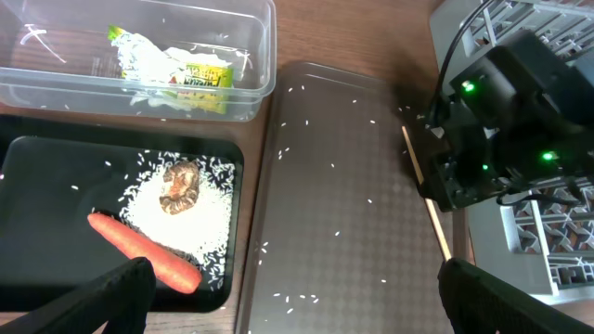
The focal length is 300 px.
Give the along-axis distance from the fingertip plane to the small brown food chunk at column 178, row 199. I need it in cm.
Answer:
about 21.4 centimeters
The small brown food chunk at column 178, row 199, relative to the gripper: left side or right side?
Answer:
left
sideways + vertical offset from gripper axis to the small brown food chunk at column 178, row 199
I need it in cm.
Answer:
left by 13.4 centimeters, then down by 10.6 centimeters
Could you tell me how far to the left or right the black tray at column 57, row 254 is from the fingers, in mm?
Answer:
left by 256 millimeters
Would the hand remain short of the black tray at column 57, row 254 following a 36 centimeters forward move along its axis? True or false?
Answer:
false
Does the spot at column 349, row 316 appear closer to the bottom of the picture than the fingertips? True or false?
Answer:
true
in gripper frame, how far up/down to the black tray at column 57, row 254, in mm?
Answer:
down by 149 millimeters
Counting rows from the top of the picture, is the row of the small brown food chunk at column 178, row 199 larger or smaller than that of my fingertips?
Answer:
smaller
